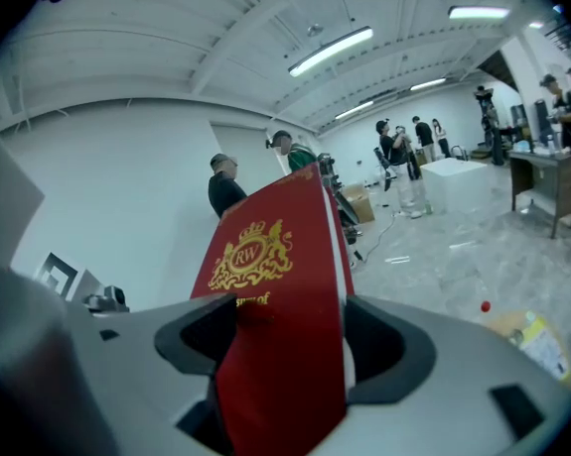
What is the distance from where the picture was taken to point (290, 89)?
222.3 cm

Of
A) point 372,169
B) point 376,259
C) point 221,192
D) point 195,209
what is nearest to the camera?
point 221,192

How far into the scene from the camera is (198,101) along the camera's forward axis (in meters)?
1.504

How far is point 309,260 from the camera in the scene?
0.290 ft

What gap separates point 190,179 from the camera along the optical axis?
1372 mm

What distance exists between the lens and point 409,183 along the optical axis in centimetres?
215.5

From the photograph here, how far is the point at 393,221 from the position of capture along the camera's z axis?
2.161 metres

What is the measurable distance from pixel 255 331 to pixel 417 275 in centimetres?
167.6

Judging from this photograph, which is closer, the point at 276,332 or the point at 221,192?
the point at 276,332

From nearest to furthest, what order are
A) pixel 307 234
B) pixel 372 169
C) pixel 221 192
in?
pixel 307 234 < pixel 221 192 < pixel 372 169

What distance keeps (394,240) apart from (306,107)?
363.9 centimetres

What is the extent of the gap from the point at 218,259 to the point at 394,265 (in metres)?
1.804

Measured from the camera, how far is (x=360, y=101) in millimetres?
3111

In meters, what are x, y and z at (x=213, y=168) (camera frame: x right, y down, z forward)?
(-0.615, -0.502, 1.145)

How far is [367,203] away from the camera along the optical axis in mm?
2529

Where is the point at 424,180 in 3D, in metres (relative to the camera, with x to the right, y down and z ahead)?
(2.564, -0.853, 2.073)

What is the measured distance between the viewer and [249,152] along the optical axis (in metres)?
2.423

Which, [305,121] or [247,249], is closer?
[247,249]

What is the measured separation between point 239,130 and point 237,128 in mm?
51

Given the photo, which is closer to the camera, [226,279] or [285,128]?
[226,279]

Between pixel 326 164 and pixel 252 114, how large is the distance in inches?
85.39

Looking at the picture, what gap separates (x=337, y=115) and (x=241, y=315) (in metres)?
5.175

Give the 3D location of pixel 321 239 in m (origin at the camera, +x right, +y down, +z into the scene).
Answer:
(0.022, 0.007, 0.092)
